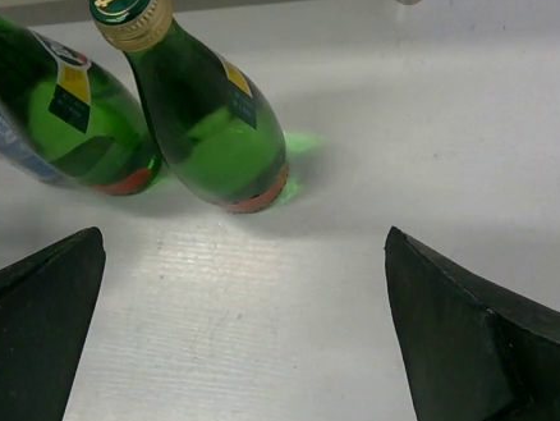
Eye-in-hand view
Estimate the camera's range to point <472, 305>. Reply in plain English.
Roughly 9 cm from the viewpoint.

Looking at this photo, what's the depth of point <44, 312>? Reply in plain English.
It's roughly 11 cm from the lens.

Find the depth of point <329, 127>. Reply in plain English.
Approximately 35 cm.

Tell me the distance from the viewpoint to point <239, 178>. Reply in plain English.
27 cm.

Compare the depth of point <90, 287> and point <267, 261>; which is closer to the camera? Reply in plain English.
Point <90, 287>.

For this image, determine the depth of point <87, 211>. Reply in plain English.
It's roughly 36 cm from the lens.

